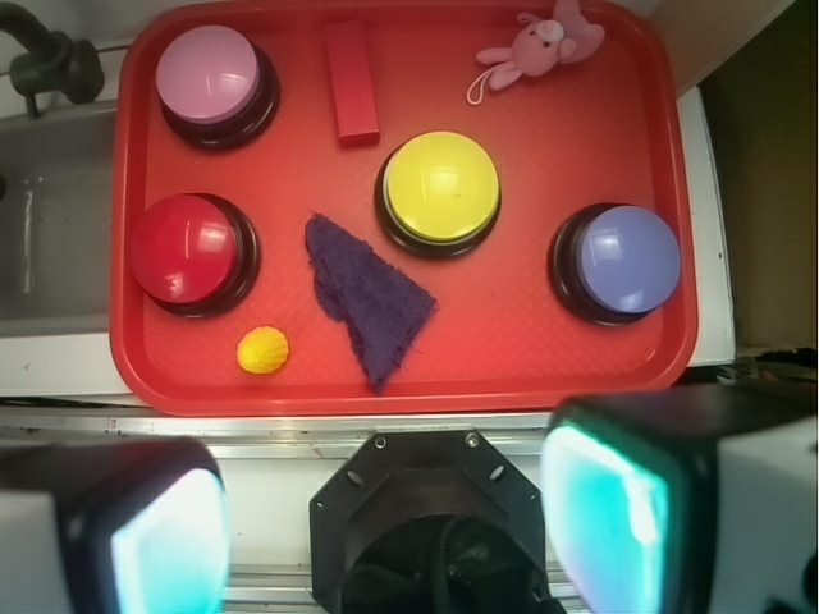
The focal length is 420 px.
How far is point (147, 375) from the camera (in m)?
0.287
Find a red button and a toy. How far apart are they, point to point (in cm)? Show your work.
Red button: pixel (188, 251), depth ~ 26.4 cm
Toy: pixel (261, 349), depth ~ 26.3 cm
Difference in the image plane ~ 7.8 cm
Depth difference = 26.4 - 26.3 = 0.1 cm
Straight-line distance = sqrt(difference in the image plane**2 + depth difference**2) = sqrt(7.8**2 + 0.1**2) = 7.8 cm
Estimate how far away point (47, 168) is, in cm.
30.8
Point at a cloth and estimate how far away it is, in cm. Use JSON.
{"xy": [366, 296], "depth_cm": 27.9}
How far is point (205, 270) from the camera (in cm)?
26.6
